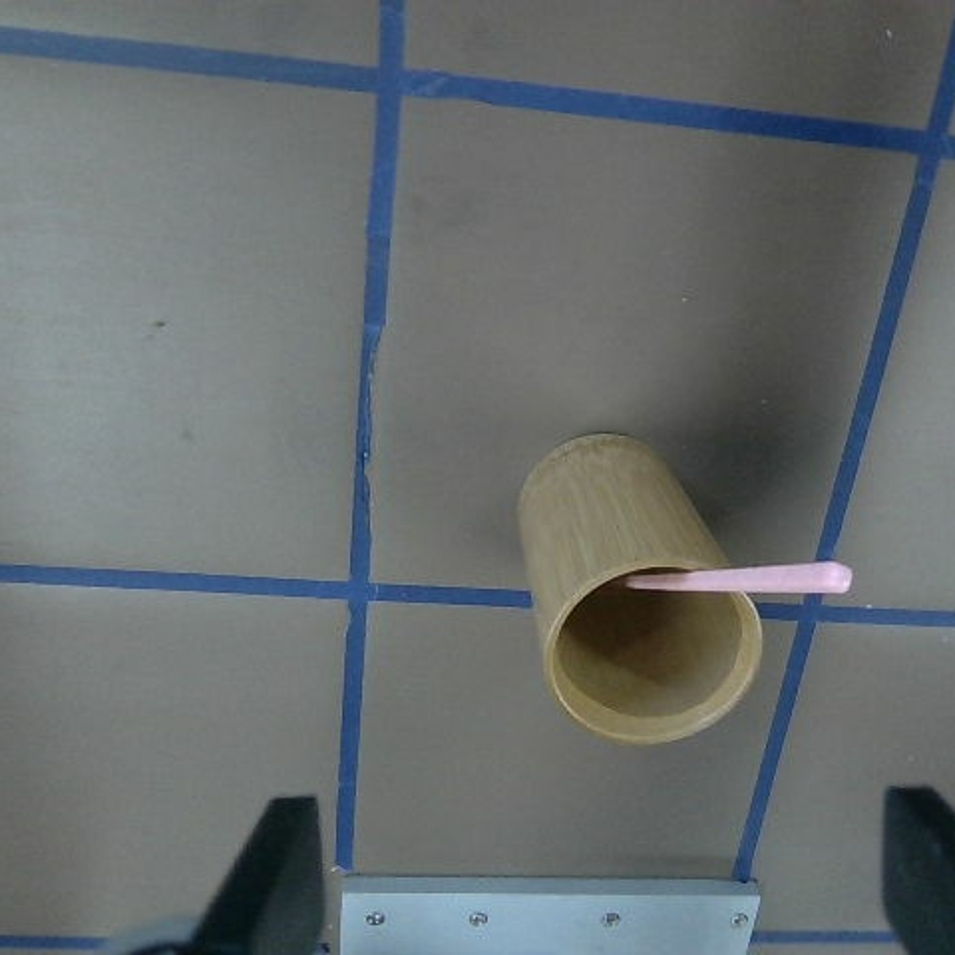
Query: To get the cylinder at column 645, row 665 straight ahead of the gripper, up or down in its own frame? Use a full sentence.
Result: For pointing at the cylinder at column 645, row 665, the required vertical shift in the gripper's own frame is down.
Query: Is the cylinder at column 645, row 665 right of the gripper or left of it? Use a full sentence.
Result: With the gripper as reference, the cylinder at column 645, row 665 sits to the right.
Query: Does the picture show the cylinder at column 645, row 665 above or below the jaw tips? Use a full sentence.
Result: The cylinder at column 645, row 665 appears above the jaw tips in the picture.
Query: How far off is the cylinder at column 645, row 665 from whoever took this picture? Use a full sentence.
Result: The image puts the cylinder at column 645, row 665 at a depth of 14.9 inches.
